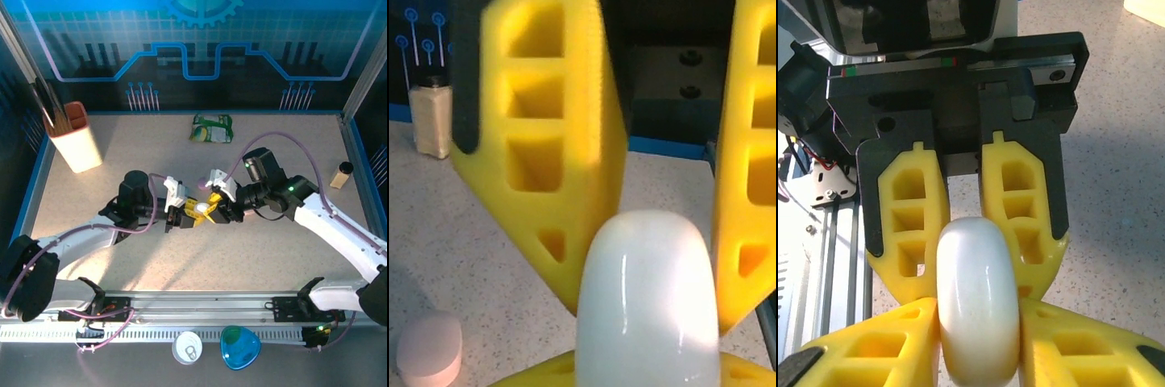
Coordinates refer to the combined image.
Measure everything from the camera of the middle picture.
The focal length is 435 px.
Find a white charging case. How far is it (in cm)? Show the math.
Position in the image: (646, 287)
Edges: (576, 348), (718, 348)
Apparent size = 718 - 576 = 142 px
Real size: about 1.9 cm
Distance = focal length * real size / apparent size = 435 * 1.9 / 142 = 5.8 cm
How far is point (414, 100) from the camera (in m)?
0.502
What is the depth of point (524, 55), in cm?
8.2
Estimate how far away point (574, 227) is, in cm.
7.5
